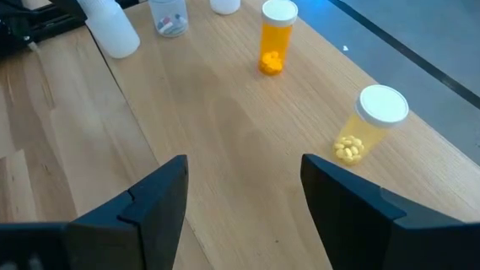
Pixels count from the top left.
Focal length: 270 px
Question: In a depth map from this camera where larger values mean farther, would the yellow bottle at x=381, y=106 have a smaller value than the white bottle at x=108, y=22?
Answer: yes

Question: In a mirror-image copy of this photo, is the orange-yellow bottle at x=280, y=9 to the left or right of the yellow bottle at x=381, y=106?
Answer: right

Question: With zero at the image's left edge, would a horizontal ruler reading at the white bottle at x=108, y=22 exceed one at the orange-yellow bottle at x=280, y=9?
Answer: no

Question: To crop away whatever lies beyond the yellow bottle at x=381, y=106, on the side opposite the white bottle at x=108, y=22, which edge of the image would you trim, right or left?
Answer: right

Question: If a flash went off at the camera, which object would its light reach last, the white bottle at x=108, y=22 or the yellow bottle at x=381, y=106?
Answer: the white bottle

